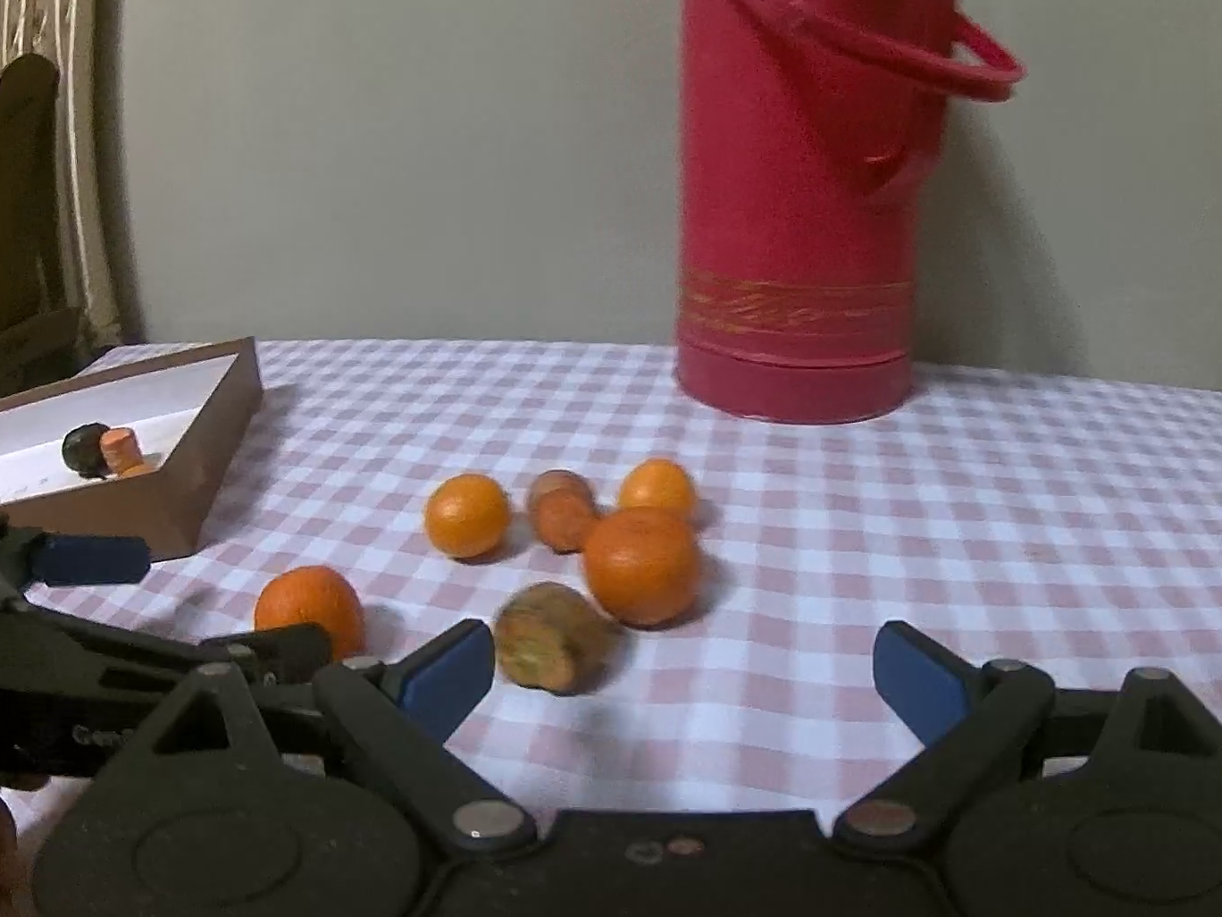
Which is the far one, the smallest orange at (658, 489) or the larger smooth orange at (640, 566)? The smallest orange.
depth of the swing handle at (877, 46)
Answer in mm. 231 millimeters.
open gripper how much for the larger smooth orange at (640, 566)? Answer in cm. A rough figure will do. 4 centimeters.
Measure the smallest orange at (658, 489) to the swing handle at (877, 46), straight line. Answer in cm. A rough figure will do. 21 centimeters.
